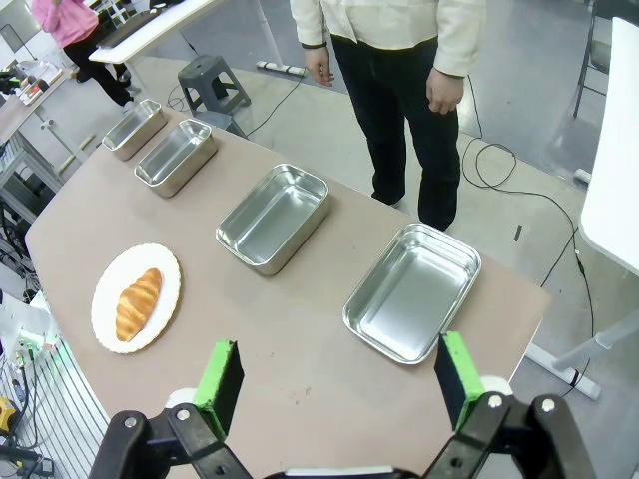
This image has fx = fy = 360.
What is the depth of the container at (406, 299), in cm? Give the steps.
Actual span ≈ 18.5 cm
Opposite edges: (375, 347), (447, 235)
Span in pixels = √((447 - 375)² + (347 - 235)²) = 133 px
Distance = focal length · actual span / span in pixels = 360 · 18.5 / 133 = 50.1 cm
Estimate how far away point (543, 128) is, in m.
1.69
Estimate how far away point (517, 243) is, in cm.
141.9
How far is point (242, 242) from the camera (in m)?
0.63
